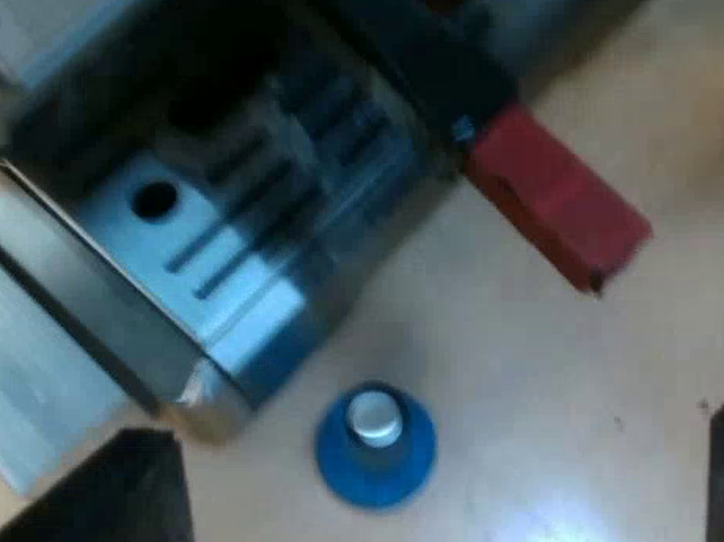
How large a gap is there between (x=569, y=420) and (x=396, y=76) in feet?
0.72

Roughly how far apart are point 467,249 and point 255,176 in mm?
107

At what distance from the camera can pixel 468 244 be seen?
435 millimetres

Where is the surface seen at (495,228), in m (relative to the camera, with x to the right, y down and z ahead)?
(0.062, -0.020, 0.438)

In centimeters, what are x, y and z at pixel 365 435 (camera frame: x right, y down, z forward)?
(0.1, 5.8, 33.7)

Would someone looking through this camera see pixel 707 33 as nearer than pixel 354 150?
No

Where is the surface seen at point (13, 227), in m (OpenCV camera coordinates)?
(-0.135, -0.017, 0.382)

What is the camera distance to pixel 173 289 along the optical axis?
1.209ft

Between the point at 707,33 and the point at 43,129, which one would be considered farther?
the point at 707,33

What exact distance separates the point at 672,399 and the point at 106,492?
0.35 m

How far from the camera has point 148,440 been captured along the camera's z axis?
0.11 metres

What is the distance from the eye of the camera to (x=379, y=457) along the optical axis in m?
0.35

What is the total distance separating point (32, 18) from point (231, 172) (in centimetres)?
20.2

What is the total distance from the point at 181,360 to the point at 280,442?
0.223 feet

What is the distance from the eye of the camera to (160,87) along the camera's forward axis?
0.40 metres

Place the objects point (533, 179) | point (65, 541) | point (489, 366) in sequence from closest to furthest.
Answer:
1. point (65, 541)
2. point (533, 179)
3. point (489, 366)

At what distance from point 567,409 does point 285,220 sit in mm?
148

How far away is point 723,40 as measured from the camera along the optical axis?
1.541 feet

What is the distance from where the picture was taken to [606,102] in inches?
18.05

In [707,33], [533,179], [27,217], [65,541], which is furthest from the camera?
[707,33]

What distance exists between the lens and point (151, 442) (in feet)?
0.36

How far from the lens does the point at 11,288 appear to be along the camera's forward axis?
0.38 meters
